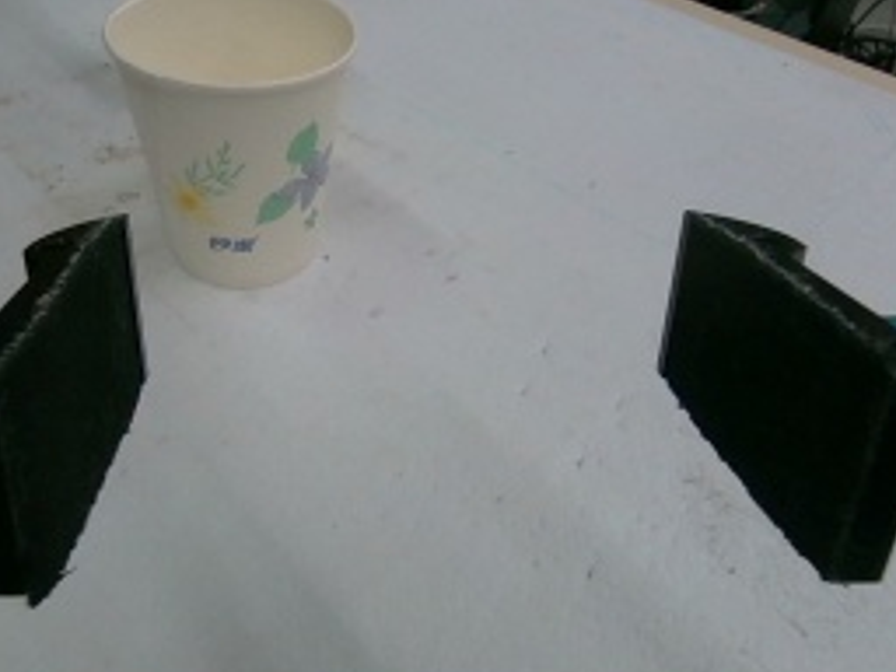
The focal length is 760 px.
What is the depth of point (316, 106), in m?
0.213
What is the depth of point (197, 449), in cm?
21.2
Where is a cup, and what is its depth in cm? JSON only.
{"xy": [232, 50], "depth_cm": 25.2}
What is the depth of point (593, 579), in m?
0.190
